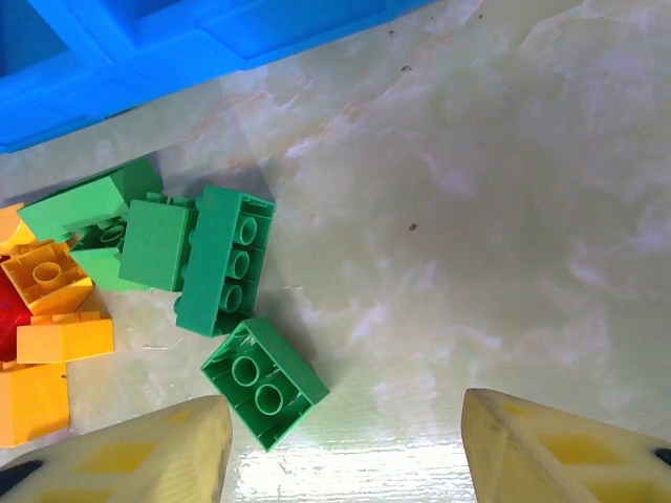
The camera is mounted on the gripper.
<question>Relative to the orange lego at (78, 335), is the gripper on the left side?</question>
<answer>Nope</answer>
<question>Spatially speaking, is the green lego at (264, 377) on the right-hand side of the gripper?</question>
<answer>Nope</answer>
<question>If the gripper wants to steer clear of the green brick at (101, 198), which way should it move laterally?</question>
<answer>Right</answer>
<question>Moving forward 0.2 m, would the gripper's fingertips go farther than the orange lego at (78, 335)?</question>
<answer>Yep</answer>
